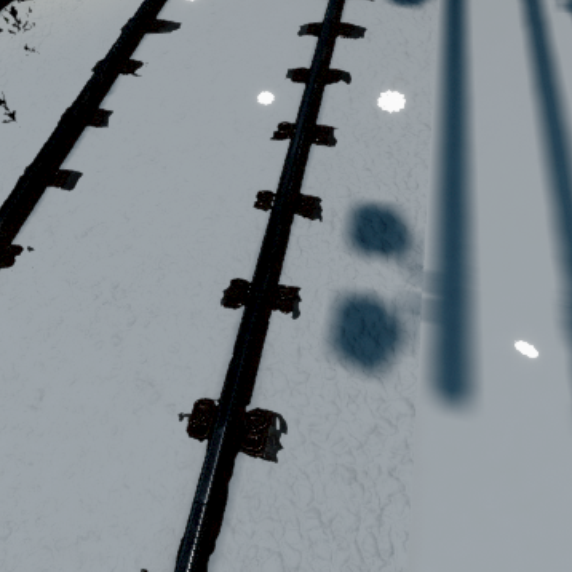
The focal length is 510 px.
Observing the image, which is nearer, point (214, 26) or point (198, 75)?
point (198, 75)

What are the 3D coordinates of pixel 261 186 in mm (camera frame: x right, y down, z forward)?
(-198, -784, 3893)

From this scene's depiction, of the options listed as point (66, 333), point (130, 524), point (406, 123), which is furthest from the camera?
point (406, 123)

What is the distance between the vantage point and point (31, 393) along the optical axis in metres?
3.14

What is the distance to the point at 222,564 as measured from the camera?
8.64 feet

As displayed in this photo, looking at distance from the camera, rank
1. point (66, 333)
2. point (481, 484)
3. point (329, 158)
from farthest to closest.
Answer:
point (329, 158) → point (66, 333) → point (481, 484)

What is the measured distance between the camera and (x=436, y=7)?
533cm

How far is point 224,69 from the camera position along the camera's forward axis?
4.80 meters

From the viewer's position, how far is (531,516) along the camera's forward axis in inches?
114

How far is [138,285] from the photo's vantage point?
3.51 m

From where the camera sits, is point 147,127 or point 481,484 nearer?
point 481,484

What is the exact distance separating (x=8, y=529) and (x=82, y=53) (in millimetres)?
4516

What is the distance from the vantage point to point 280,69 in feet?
15.4

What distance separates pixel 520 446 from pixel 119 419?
221 cm

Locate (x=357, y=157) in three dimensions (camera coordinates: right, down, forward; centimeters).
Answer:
(56, -105, 408)

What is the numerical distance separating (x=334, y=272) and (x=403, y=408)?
926mm

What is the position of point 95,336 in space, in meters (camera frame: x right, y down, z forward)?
(-1.25, 0.32, 3.31)

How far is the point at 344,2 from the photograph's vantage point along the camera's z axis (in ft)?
17.1

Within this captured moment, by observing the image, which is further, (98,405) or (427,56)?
(427,56)

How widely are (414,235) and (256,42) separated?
276cm

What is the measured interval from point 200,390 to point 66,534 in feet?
3.19

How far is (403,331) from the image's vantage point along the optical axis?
337cm

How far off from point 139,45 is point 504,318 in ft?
14.3
